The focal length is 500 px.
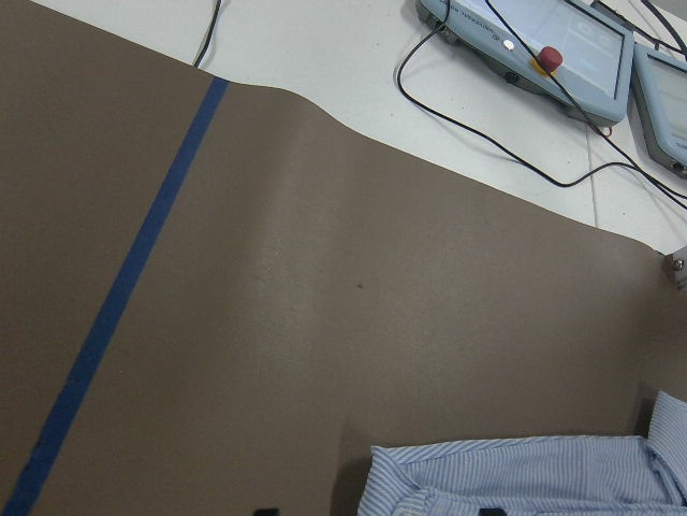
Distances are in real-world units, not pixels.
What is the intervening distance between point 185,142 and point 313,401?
0.555 feet

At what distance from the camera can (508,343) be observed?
12.30 inches

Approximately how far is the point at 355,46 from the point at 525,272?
13.65 inches

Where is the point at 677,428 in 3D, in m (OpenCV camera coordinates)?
(0.209, 0.105, 0.310)

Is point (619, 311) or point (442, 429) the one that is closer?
point (442, 429)

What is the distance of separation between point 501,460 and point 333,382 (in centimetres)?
10.3

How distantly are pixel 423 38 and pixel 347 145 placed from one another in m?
0.34

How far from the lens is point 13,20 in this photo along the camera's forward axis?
0.30 meters

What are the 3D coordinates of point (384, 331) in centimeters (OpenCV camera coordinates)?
(2.3, 4.1, 28.7)

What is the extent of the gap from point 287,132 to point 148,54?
0.10m

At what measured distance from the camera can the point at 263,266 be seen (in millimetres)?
279

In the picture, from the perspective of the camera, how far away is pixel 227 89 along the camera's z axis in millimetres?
328

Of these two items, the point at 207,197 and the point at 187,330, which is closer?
the point at 187,330

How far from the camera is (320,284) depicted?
0.29m

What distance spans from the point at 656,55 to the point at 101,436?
0.85m

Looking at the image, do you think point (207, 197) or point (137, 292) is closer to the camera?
point (137, 292)

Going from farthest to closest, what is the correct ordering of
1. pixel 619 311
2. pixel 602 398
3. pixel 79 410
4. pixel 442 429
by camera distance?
1. pixel 619 311
2. pixel 602 398
3. pixel 442 429
4. pixel 79 410

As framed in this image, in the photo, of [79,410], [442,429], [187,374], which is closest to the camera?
[79,410]

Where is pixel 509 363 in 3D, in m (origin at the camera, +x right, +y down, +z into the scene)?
(0.101, 0.063, 0.306)

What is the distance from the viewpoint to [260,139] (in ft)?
1.05

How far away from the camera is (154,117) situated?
300mm

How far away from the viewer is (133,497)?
8.24 inches

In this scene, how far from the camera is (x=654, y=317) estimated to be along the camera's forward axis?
1.203 feet
